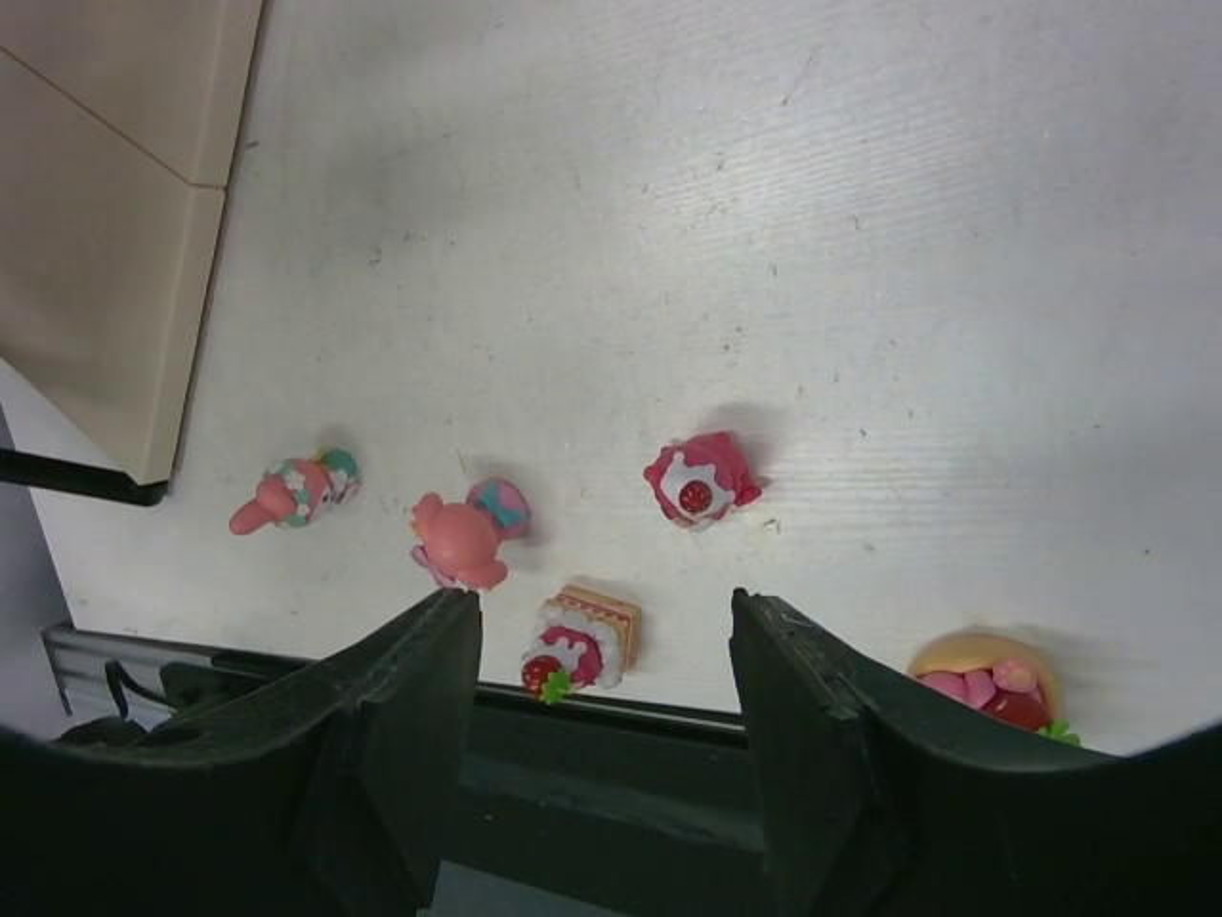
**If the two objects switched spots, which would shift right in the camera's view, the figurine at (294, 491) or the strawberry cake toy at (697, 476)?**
the figurine

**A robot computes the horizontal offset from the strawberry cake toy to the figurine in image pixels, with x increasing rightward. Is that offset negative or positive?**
negative

